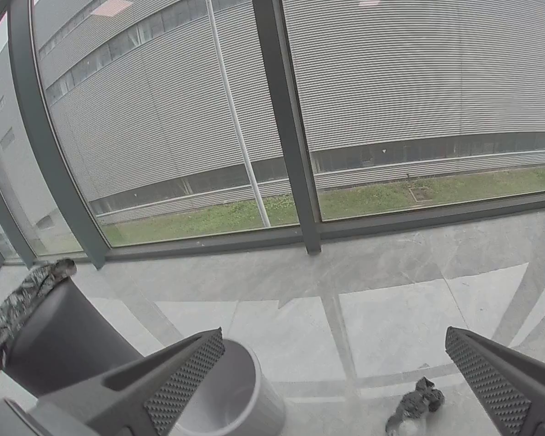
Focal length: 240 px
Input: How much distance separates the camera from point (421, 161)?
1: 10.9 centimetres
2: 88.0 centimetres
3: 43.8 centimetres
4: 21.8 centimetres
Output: 2: 88.0 centimetres
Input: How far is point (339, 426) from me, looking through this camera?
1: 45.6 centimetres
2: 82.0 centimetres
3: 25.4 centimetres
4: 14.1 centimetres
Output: 1: 45.6 centimetres
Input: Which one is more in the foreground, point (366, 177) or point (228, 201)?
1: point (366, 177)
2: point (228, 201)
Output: 1: point (366, 177)
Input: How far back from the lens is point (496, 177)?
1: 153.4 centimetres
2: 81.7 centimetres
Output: 2: 81.7 centimetres
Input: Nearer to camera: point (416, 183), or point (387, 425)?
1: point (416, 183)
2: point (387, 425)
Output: 2: point (387, 425)
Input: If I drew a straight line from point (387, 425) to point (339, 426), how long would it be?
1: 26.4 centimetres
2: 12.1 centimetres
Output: 2: 12.1 centimetres
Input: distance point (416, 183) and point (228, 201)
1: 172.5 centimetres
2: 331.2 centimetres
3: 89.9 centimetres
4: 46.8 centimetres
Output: 3: 89.9 centimetres
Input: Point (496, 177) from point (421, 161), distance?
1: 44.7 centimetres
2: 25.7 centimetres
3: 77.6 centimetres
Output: 1: 44.7 centimetres
